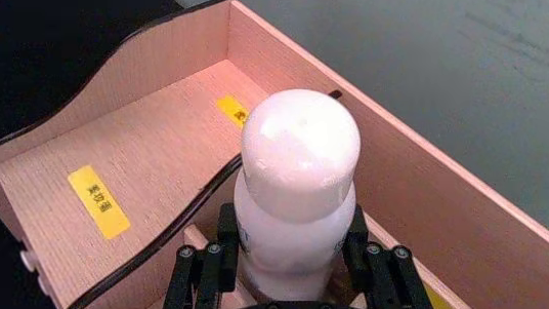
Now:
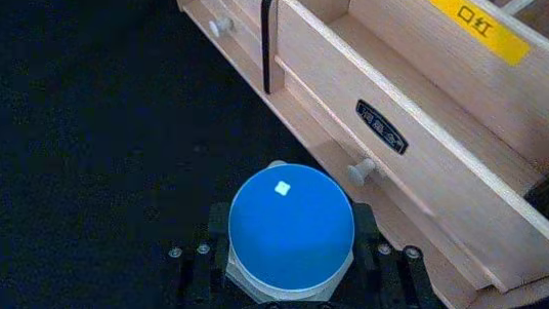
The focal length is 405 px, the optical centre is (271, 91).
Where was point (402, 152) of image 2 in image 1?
out of view
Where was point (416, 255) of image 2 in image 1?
on the gripper
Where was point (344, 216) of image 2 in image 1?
out of view
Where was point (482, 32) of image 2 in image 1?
out of view
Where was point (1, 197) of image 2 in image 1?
out of view
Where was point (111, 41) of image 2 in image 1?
out of view
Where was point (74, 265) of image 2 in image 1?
out of view
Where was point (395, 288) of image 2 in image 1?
on the gripper
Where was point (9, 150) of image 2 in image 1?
out of view
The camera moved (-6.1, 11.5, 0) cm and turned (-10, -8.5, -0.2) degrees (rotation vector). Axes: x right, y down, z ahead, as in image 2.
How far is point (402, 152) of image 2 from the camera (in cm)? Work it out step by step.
In image 1: out of view, so can't triangulate
Depth by eye ≈ 17.9 cm
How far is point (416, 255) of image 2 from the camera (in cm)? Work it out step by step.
In image 1: it moves with the camera, so can't triangulate
Depth by eye ≈ 13.4 cm
